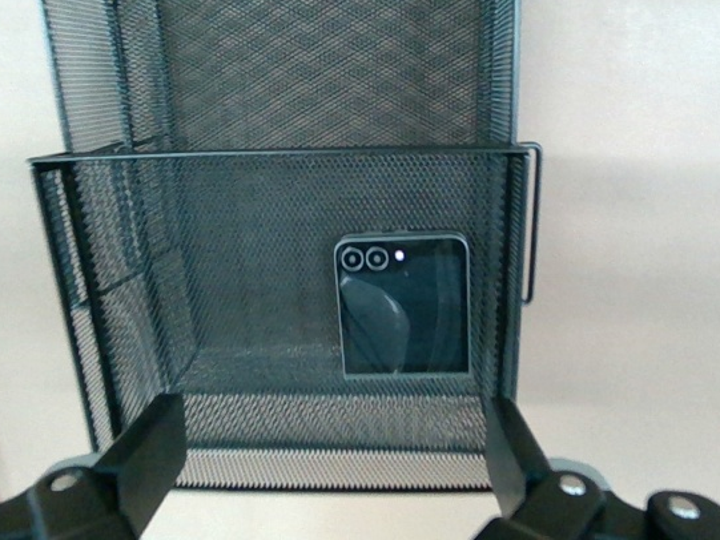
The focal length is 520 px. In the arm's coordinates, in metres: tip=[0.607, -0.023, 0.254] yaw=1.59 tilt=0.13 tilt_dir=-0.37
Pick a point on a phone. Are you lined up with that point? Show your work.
Phone: at (402, 281)
Going straight down, the gripper lands at: (363, 282)
Offset right in the picture ≈ 0.021 m
Offset up in the picture ≈ 0.001 m
Picture right, in the arm's axes = (cos(yaw), sin(yaw)) = (cos(1.59), sin(1.59)) = (-0.019, 1.000)
Picture up, in the arm's axes = (-sin(yaw), cos(yaw)) = (-1.000, -0.019)
Move = offset right × picture right + offset up × picture up = 0.021 × (-0.019, 1.000) + 0.001 × (-1.000, -0.019) = (-0.001, 0.021) m
Target = tip + move = (0.607, -0.023) + (-0.001, 0.021) = (0.606, -0.002) m
Distance to move = √((-0.001)² + 0.021²) = 0.021 m
Lined up (within 0.02 m)? 0.021 ≥ 0.02, so no
